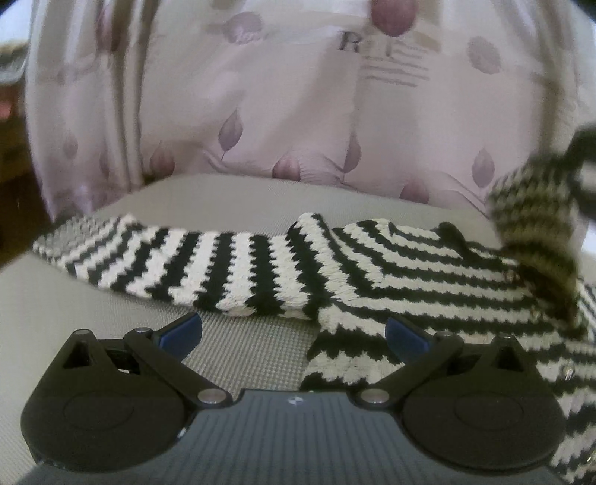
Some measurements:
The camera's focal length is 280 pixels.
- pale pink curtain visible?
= Yes
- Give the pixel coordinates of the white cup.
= Not visible
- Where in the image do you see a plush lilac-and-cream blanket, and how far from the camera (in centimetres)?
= Plush lilac-and-cream blanket not visible
